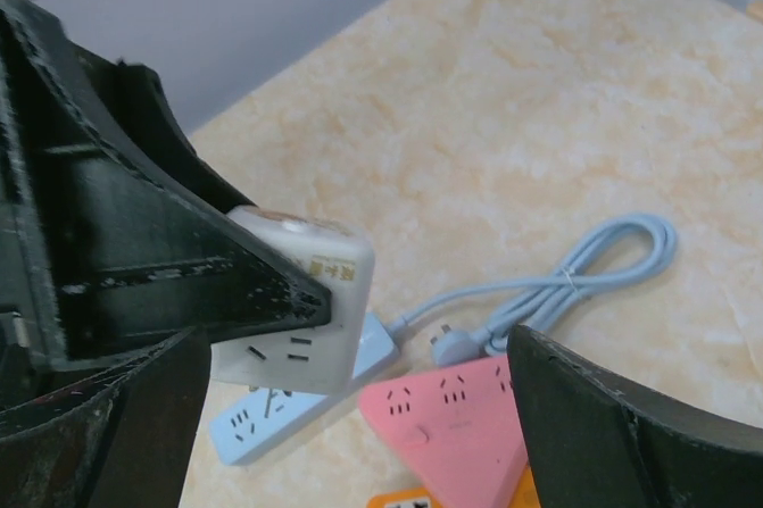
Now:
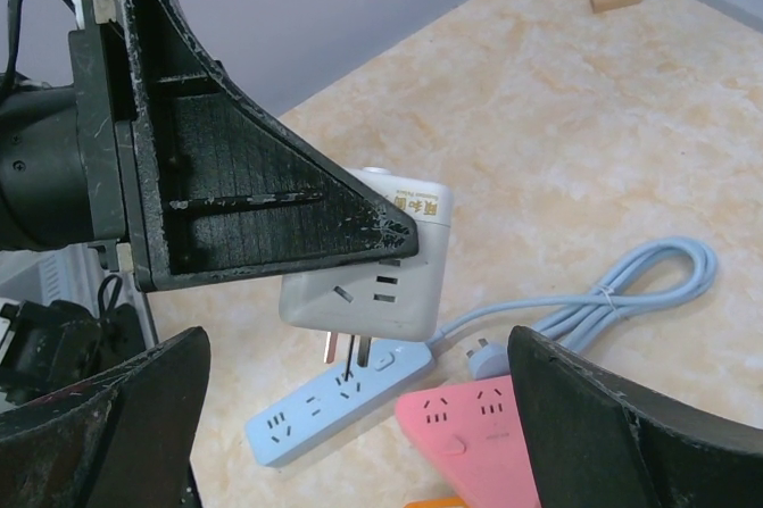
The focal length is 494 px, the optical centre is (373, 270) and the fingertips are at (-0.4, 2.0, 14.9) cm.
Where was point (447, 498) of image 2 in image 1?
[412, 489]
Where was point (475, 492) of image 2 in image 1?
[438, 483]
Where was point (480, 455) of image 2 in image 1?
[443, 445]
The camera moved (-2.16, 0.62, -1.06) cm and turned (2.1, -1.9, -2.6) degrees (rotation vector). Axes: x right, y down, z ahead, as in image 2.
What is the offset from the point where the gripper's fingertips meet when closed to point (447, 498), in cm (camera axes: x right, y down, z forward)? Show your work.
In image 1: (412, 489)
Lens distortion: small
Corrected for the turn = (412, 489) rotated by (-2.1, 1.9, 2.6) degrees = (419, 514)
Parallax in x = 419 - 447 = -28 px
Pixels from centre = 419 - 373 = 46 px
Depth = (focal length · move right - pixels from centre · move ahead) / parallax = (494 · (-2.16) - 46 · (-1.06)) / (-28) = (-1067.04 - (-48.76)) / (-28) = -1018.28 / (-28) = 36.4 cm
Right of the camera = (x - centre x) · depth / focal length = (447 - 373) · 36.4 / 494 = 5.5 cm
Down from the camera = (y - centre y) · depth / focal length = (498 - 270) · 36.4 / 494 = 16.8 cm
Offset = (right, down, depth) - fingertips = (5.5, 16.8, 36.4) - (-0.4, 2.0, 14.9) = (5.9, 14.8, 21.5) cm
If I closed now, would that point be between the fingertips? no
